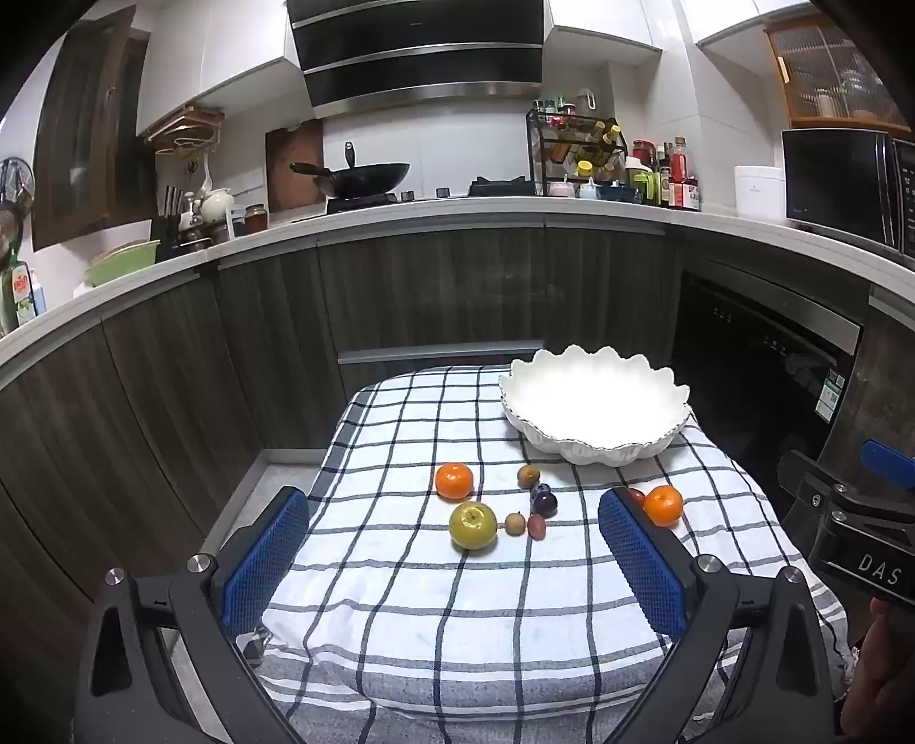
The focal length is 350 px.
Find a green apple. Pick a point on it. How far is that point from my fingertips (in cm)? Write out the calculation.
Where the fingertips would meet: pixel (452, 481), depth ≈ 13.1 cm
Green apple: pixel (472, 525), depth ≈ 30.9 cm
Forward = object depth − fingertip depth = 30.9 − 13.1 = 17.8 cm
Right of the fingertips ≈ 1.8 cm
Down from the fingertips ≈ 9.1 cm
Straight-line distance = √(forward² + right² + down²) = √(17.8² + 1.8² + 9.1²) = 20.1 cm
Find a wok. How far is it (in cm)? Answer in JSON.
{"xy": [354, 182], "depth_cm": 89.7}
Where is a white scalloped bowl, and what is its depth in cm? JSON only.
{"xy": [608, 409], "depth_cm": 51.6}
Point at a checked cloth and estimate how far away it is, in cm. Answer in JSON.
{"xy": [401, 636], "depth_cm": 23.9}
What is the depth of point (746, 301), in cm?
53.4
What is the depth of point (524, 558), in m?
0.31
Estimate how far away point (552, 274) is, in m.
0.84
